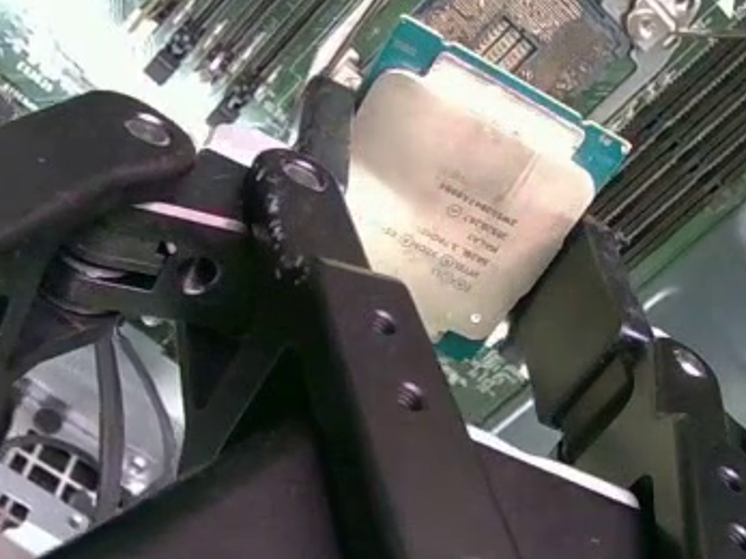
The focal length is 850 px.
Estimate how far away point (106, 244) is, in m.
0.101
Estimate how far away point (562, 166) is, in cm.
14.1
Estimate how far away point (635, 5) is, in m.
0.239
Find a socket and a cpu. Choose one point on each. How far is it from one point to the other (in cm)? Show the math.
Socket: pixel (538, 16), depth ≈ 24.0 cm
Cpu: pixel (474, 201), depth ≈ 14.3 cm
Offset in the image plane ≈ 6.2 cm
Depth offset = 24.0 − 14.3 = 9.7 cm
Straight-line distance = √(offset in the image plane² + depth offset²) = √(6.2² + 9.7²) = 11.5 cm
